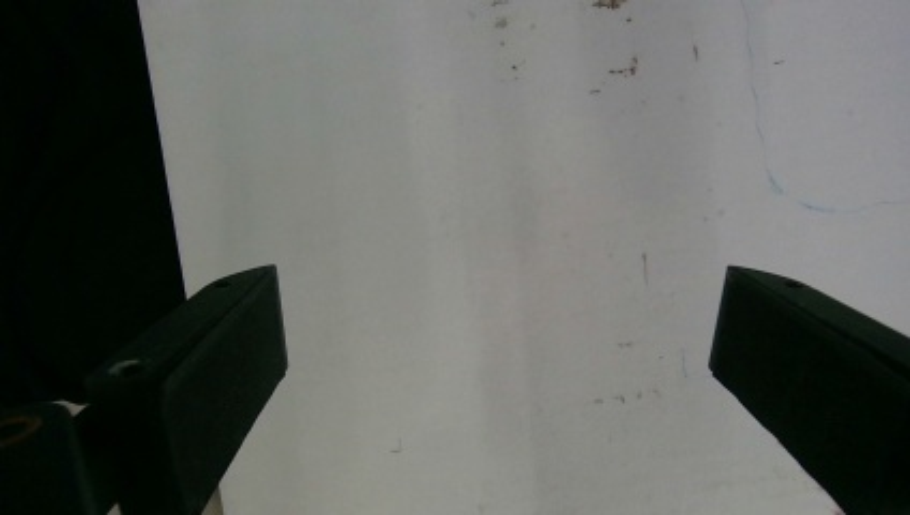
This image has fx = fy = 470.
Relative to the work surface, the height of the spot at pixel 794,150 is 0.0 centimetres.
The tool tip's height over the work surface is 12.3 centimetres.
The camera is 23.6 centimetres above the work surface.
